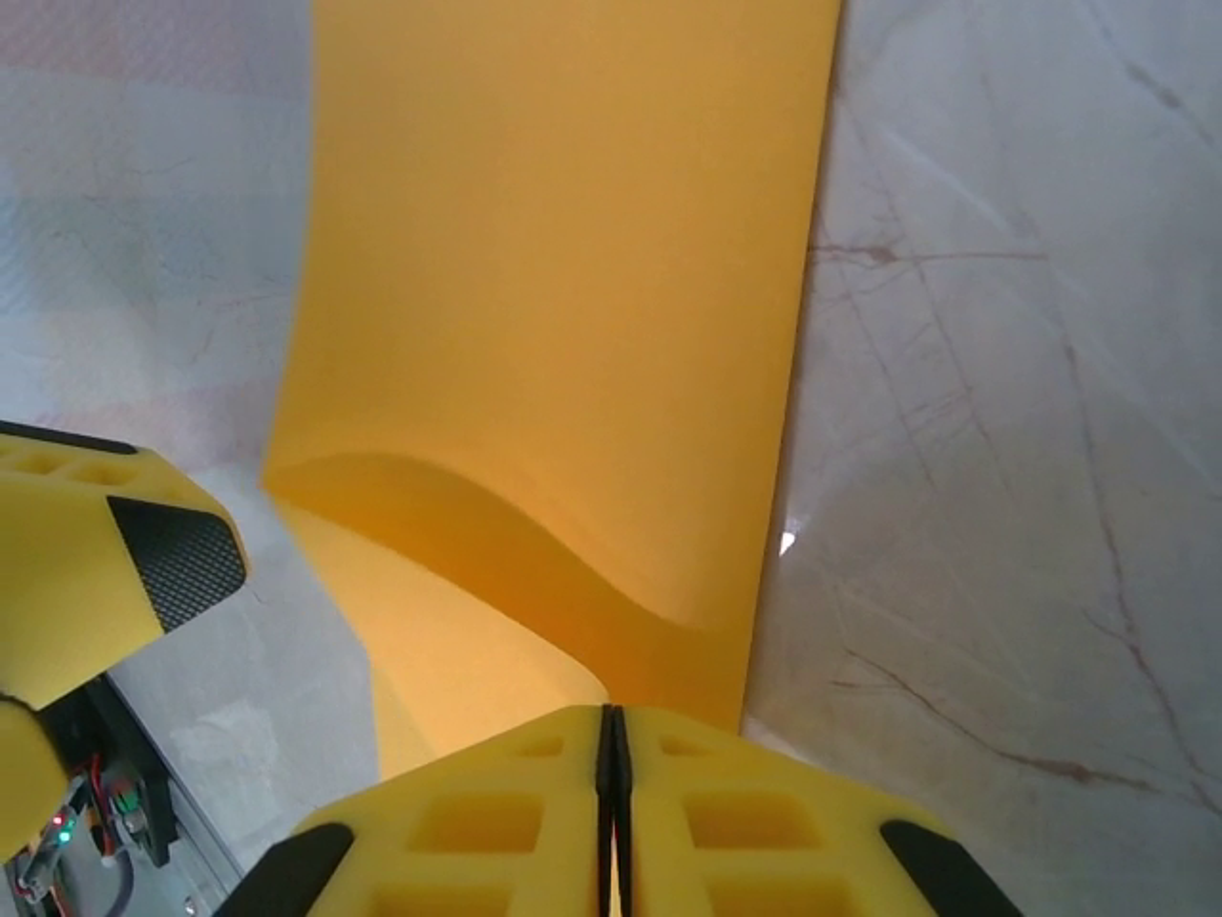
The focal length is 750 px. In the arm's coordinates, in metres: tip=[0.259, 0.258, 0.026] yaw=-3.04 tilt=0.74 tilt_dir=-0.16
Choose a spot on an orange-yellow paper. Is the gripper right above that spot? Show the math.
Orange-yellow paper: pixel (524, 453)
Where the gripper would land: (687, 689)
Gap right in the picture ~ -0.031 m
Gap up in the picture ~ 0.028 m
Picture right, in the arm's axes = (cos(yaw), sin(yaw)) = (cos(-3.04), sin(-3.04)) = (-0.995, -0.101)
Picture up, in the arm's axes = (-sin(yaw), cos(yaw)) = (0.101, -0.995)
Move = gap right * picture right + gap up * picture up = -0.031 * (-0.995, -0.101) + 0.028 * (0.101, -0.995) = (0.034, -0.025) m
New position = tip + move = (0.259, 0.258) + (0.034, -0.025) = (0.293, 0.233) m
Distance to move = sqrt(0.034**2 + (-0.025)**2) = 0.042 m
Lined up (within 0.02 m)? 0.042 >= 0.02, so no
